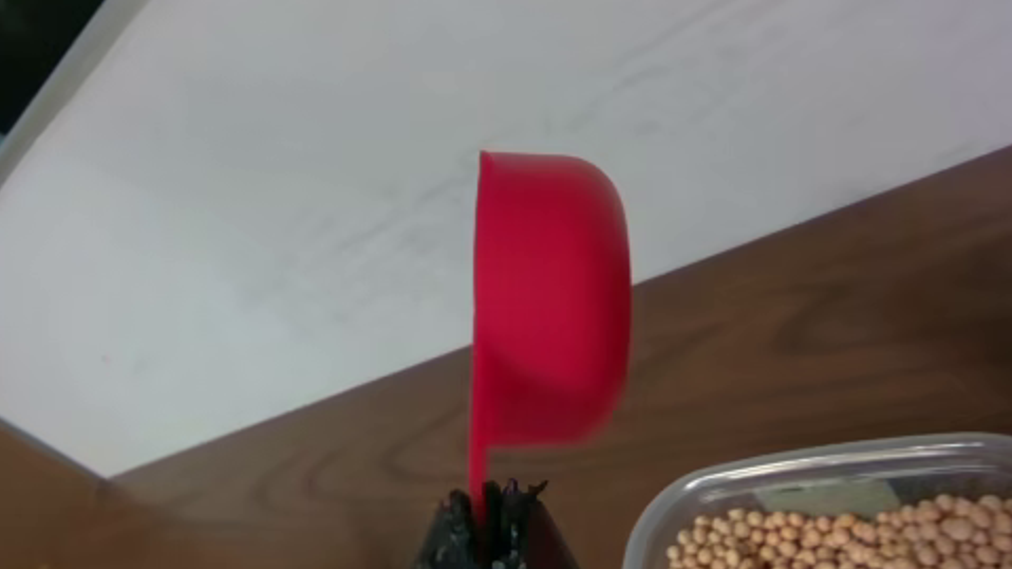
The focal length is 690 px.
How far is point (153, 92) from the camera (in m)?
0.495
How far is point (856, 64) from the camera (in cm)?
36.8
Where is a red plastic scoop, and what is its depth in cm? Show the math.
Pixel: (550, 250)
Opposite edges: (474, 333), (628, 337)
Size in pixels = √((628 − 474)² + (337 − 333)²) = 154 px
Actual size ≈ 2.3 cm
Depth = focal length × actual size / size in pixels = 690 × 2.3 / 154 = 10.3 cm
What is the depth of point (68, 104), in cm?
52.4
